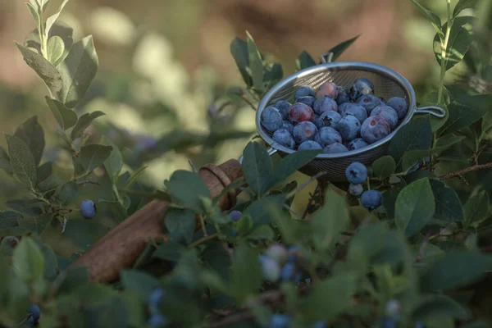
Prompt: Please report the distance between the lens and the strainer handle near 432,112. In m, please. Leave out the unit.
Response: 0.443

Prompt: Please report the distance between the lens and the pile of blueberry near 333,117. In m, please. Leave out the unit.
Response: 0.473

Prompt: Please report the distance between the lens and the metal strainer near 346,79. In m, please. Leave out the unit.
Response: 0.529

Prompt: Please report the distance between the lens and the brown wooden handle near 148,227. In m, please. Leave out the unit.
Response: 0.388

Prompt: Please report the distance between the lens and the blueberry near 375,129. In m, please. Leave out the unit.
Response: 0.455

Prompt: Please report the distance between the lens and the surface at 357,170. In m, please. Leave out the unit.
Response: 0.422

